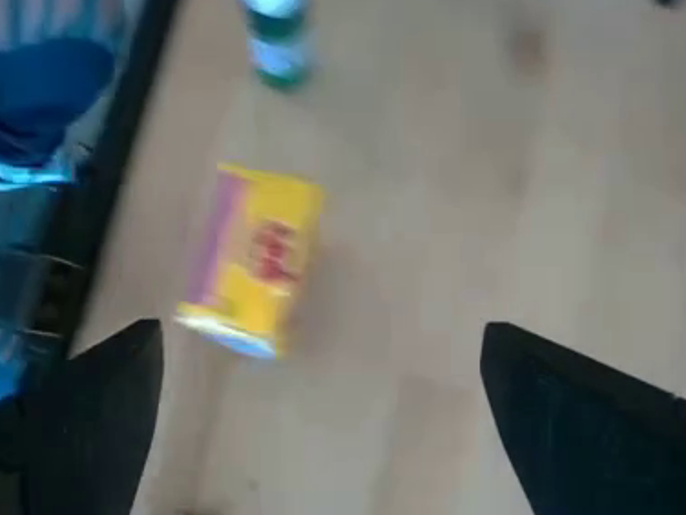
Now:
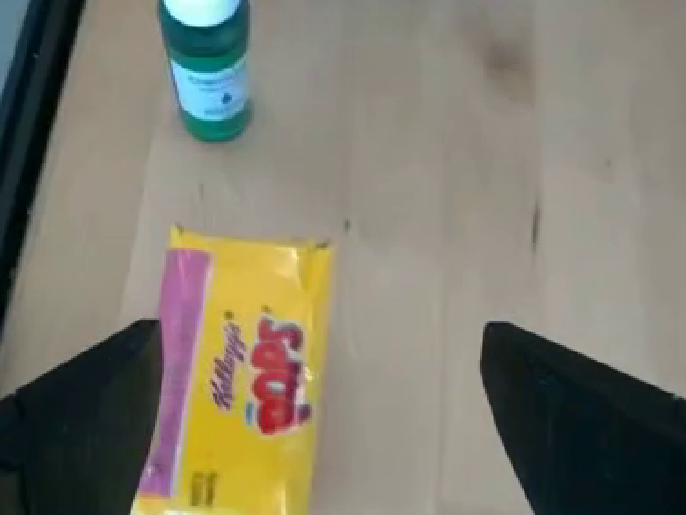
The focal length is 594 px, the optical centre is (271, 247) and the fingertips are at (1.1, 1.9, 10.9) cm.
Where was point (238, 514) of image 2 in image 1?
[242, 323]
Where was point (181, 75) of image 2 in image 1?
[255, 44]
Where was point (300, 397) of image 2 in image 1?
[286, 266]
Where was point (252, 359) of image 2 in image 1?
[261, 241]
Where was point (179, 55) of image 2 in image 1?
[254, 32]
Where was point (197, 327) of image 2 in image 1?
[234, 220]
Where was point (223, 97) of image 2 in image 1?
[287, 62]
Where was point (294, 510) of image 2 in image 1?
[276, 328]
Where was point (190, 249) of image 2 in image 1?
[237, 174]
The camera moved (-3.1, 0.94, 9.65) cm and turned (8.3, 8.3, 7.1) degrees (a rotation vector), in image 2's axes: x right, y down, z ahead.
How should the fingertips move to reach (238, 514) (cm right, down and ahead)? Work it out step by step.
Same point in image 1: (242, 323)
Lens distortion: small
Without the rotation = (242, 323) rotated by (-8.3, -8.3, -7.1) degrees = (168, 423)
Disparity in y = 423 - 514 = -91 px
Pixels from centre = 423 - 247 = 176 px
Depth = (focal length * move down - pixels from centre * move ahead) / disparity = (594 * 0.94 - 176 * 9.65) / (-91) = (558.36 - 1698.4) / (-91) = -1140.04 / (-91) = 12.5 cm
Right of the camera = (x - centre x) * depth / focal length = (238 - 271) * 12.5 / 594 = -0.7 cm
Down from the camera = (y - centre y) * depth / focal length = (514 - 247) * 12.5 / 594 = 5.6 cm
Offset = (right, down, depth) - fingertips = (-0.7, 5.6, 12.5) - (1.1, 1.9, 10.9) = (-1.8, 3.7, 1.6) cm
Between the fingers? no
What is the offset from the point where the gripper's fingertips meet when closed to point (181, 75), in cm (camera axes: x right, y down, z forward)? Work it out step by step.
Same point in image 1: (255, 44)
Lens distortion: small
Without the rotation = (255, 44) rotated by (-8.3, -8.3, -7.1) degrees = (151, 142)
Disparity in y = 142 - 75 = 67 px
Pixels from centre = 142 - 247 = -105 px
Depth = (focal length * move down - pixels from centre * move ahead) / disparity = (594 * 0.94 - (-105) * 9.65) / 67 = (558.36 - (-1013.25)) / 67 = 1571.61 / 67 = 23.5 cm
Right of the camera = (x - centre x) * depth / focal length = (181 - 271) * 23.5 / 594 = -3.6 cm
Down from the camera = (y - centre y) * depth / focal length = (75 - 247) * 23.5 / 594 = -6.8 cm
Offset = (right, down, depth) - fingertips = (-3.6, -6.8, 23.5) - (1.1, 1.9, 10.9) = (-4.7, -8.7, 12.6) cm
Between the fingers? no
